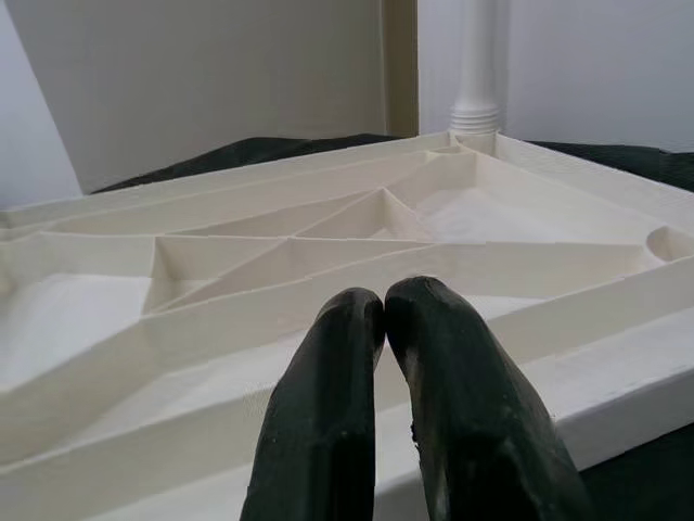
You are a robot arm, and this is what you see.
Input: If you measured straight from the spot at [448, 228] to the spot at [489, 358] with a ruler, what would you get, in millimetres? Roughly is fine. Write numbers in words.
Output: Two hundred twenty-eight millimetres
Input: is the spot at [304, 409] more distant from the lens than the spot at [168, 310]
Output: No
Input: Checking: how far is the spot at [489, 358] from my camera right now, in millimetres? Roughly is fine. Write numbers in words.
Output: Sixty-seven millimetres
Input: Estimate depth: the spot at [448, 228]. (in millimetres) Roughly is fine. Write numbers in words.
Output: Two hundred eighty-eight millimetres
Input: Are the camera and the spot at [577, 304] separated by more than 90 millimetres?
Output: Yes
Input: Distance between the spot at [613, 289] and the spot at [304, 409] please
(in millimetres) Roughly is fine. Write numbers in words.
Output: One hundred forty-three millimetres
Input: Depth reading at the spot at [613, 289], in millimetres? Roughly is fine. Write numbers in words.
Output: One hundred sixty millimetres
Input: How far away from the viewer does the spot at [48, 371] sit, in millimetres? Roughly is fine. Write numbers in words.
Output: One hundred fifty-two millimetres
